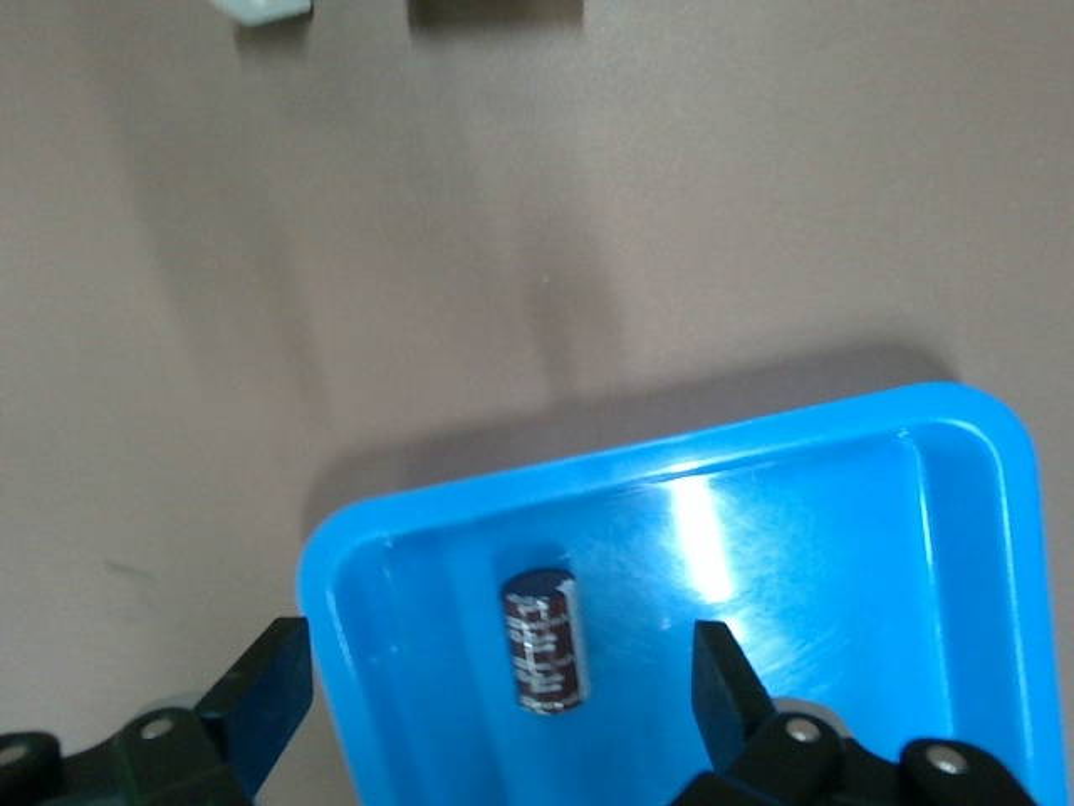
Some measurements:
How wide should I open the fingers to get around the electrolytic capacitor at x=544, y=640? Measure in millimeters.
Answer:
26
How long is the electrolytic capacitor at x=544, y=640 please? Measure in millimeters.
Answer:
53
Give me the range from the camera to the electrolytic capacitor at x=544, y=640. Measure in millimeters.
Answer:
237
